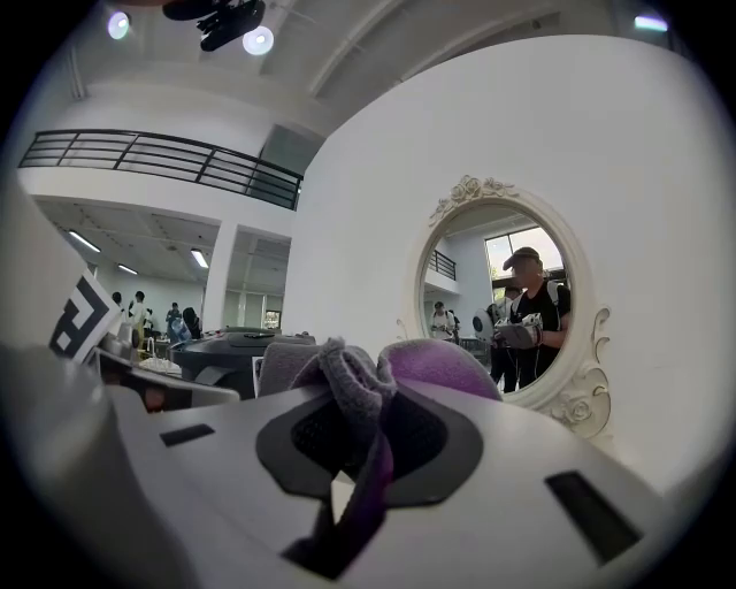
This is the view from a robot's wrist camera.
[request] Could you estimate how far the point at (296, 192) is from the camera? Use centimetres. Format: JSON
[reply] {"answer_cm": 254.8}
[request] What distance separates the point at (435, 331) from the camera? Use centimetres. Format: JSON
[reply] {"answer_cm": 58.6}
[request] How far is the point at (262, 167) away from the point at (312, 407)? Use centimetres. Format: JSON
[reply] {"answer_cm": 350.9}
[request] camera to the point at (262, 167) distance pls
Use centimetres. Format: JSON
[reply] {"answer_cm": 224.5}
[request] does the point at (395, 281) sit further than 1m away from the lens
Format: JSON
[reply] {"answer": false}
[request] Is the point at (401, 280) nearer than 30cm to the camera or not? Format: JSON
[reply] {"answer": false}
